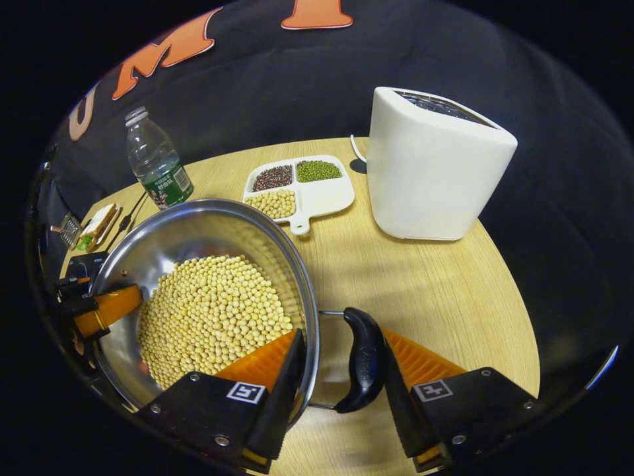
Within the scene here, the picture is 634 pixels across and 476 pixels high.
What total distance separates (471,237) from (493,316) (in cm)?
11.3

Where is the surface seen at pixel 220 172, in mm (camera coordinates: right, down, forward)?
(-187, -147, 376)

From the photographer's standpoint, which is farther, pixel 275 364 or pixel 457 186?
pixel 457 186

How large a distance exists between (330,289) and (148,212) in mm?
375

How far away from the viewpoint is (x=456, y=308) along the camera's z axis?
161 mm

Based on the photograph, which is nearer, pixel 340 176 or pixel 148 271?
pixel 148 271

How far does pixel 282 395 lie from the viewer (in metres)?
0.069

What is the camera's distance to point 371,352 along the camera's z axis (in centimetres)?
9.8

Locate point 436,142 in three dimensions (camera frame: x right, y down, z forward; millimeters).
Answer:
(83, -81, 126)

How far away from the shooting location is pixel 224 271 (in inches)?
7.97

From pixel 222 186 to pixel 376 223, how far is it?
0.859ft

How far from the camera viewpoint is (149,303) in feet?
0.623

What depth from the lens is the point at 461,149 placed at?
12.3cm

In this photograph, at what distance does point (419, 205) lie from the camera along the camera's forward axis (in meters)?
0.180

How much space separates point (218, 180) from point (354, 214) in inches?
10.22

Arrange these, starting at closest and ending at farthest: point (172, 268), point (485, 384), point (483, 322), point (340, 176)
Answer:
1. point (485, 384)
2. point (483, 322)
3. point (172, 268)
4. point (340, 176)

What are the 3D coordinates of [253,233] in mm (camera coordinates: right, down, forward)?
(-51, -5, 173)

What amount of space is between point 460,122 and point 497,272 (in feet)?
0.604

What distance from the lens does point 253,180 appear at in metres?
0.309

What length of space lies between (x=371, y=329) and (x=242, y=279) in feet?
0.440

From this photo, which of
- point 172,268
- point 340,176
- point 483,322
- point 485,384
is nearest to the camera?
point 485,384

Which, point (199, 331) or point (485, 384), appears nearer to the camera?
point (485, 384)

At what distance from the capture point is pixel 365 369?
89 millimetres
